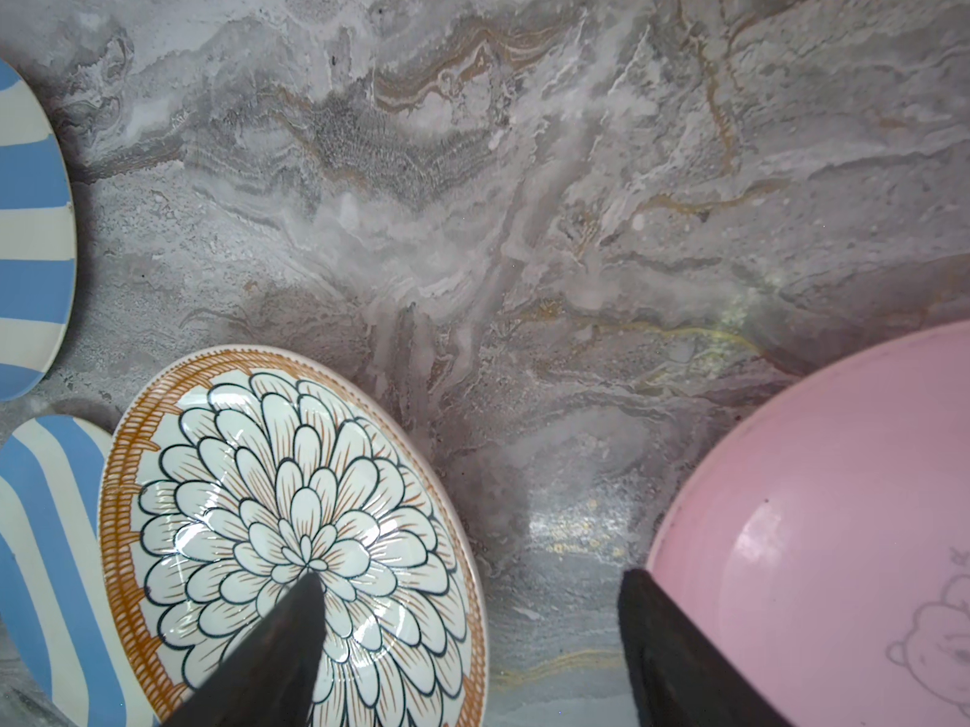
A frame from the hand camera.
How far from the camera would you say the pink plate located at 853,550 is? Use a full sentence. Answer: The camera sees the pink plate located at 853,550 at a depth of 0.14 meters.
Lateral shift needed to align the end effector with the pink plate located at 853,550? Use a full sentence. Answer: Measured sideways from the fingers, the position of the pink plate located at 853,550 is 0.13 meters to the right.
